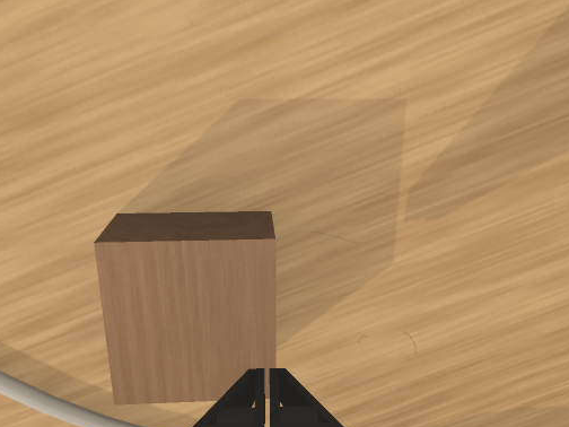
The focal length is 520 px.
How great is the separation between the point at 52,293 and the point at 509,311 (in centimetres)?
12.8

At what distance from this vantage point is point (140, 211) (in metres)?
0.132

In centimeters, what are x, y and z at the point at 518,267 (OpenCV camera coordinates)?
(6.6, 1.5, 14.5)

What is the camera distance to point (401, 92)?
128 millimetres

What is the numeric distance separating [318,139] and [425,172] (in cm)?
2.9

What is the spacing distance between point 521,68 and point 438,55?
0.83 inches

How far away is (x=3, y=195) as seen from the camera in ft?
0.422

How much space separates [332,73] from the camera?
0.412ft

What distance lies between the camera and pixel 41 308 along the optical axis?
0.453ft

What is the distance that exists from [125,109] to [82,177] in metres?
0.021

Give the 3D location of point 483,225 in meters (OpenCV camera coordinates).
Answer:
(0.054, 0.003, 0.140)

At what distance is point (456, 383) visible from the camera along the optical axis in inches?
6.10

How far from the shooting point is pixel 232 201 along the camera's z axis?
133mm

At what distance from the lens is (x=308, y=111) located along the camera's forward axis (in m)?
0.128
